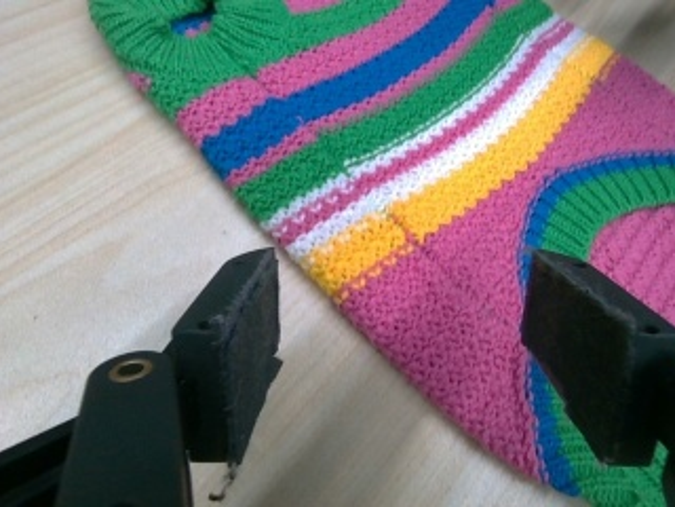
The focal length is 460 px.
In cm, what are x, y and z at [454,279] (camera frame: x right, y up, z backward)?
(3.5, -0.8, -13.3)

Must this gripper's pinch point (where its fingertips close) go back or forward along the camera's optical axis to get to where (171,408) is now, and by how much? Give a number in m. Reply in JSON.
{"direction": "back", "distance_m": 0.053}

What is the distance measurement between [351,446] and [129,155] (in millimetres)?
110

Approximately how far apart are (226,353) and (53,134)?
4.68 inches

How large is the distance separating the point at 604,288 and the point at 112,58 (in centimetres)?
16.9

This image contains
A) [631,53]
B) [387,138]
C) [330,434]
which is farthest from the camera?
[631,53]

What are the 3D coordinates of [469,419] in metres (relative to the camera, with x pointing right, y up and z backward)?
(0.035, -0.044, -0.118)

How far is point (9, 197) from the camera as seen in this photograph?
0.137 meters

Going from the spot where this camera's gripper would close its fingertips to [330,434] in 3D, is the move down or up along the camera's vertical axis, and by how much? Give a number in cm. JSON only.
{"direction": "down", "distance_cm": 3.9}

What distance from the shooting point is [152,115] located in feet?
0.509

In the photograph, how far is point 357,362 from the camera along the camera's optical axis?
0.126 metres

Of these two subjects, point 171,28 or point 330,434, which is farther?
point 171,28

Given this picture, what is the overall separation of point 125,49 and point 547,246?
15.3 cm

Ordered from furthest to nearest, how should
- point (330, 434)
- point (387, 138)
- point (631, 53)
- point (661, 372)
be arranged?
point (631, 53)
point (387, 138)
point (330, 434)
point (661, 372)

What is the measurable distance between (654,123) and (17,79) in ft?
0.752

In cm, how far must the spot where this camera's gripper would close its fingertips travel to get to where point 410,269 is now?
2.2

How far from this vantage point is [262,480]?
112mm

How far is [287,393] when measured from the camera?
0.397ft

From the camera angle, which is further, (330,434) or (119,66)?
(119,66)

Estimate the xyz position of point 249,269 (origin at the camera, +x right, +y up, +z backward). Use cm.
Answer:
(-1.7, -0.3, -8.9)

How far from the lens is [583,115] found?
0.559ft

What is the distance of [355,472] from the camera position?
115mm

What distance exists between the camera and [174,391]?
6.3cm

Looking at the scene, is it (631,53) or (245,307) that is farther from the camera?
(631,53)

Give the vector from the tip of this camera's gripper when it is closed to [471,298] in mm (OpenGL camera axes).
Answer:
(23, -6, -17)

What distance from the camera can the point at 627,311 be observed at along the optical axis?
69 mm

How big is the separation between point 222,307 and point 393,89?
12.0cm
